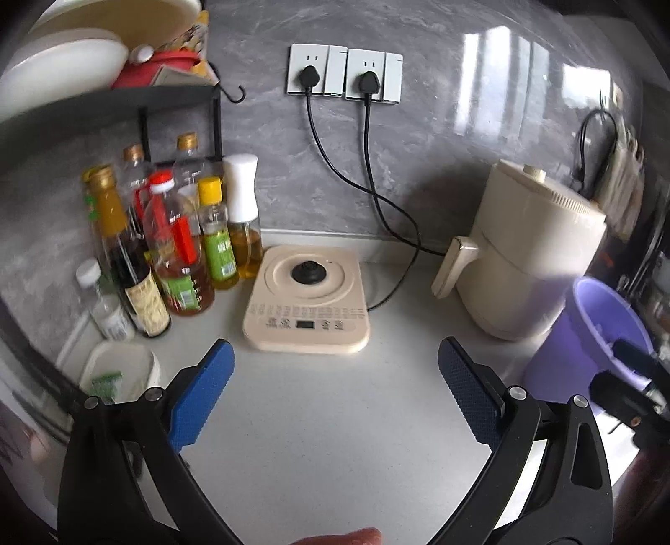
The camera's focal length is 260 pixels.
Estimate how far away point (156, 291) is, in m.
0.295
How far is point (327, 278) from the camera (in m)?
0.416
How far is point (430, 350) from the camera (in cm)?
34.4
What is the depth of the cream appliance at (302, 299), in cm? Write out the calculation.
Physical size ≈ 16.9 cm
Opposite edges: (250, 297), (365, 302)
Apparent size = √((365 − 250)² + (302 − 297)²) = 115 px
Distance from the camera = focal length × physical size / apparent size = 260 × 16.9 / 115 = 38.2 cm
